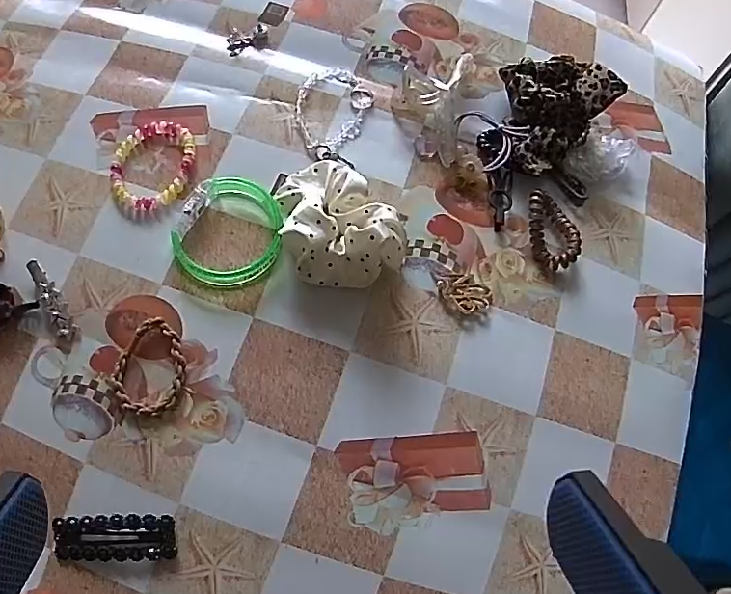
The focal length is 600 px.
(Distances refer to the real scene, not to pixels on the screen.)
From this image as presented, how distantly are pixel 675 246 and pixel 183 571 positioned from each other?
17.31 inches

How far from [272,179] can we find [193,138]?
68 mm

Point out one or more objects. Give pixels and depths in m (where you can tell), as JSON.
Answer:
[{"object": "braided brown bracelet", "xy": [148, 372]}, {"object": "black hair clip", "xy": [114, 536], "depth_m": 0.312}, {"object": "leopard scrunchie", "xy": [559, 97], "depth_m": 0.420}, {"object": "cream scrunchie", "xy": [342, 226], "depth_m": 0.381}, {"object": "green bangle", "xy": [227, 242]}, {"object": "beaded bracelet", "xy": [154, 168]}]

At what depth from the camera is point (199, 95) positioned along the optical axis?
431 mm

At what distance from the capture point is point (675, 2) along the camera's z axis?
824 mm

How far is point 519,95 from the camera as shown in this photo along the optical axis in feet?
1.425

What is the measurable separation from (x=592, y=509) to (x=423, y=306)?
0.298 meters

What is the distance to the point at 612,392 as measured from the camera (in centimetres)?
39.6

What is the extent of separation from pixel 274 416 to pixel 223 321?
7.0 centimetres

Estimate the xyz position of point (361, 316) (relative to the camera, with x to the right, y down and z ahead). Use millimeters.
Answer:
(-3, 13, 389)

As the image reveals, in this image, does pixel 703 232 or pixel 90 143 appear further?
pixel 703 232

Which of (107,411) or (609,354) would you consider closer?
(107,411)

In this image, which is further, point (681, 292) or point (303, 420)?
point (681, 292)

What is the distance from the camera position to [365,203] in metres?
0.395

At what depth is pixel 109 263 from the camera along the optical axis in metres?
0.376

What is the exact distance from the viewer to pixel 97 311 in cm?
36.4

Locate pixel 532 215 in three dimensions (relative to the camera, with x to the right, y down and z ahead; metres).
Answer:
(0.122, -0.059, 0.416)

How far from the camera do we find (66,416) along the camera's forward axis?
337mm
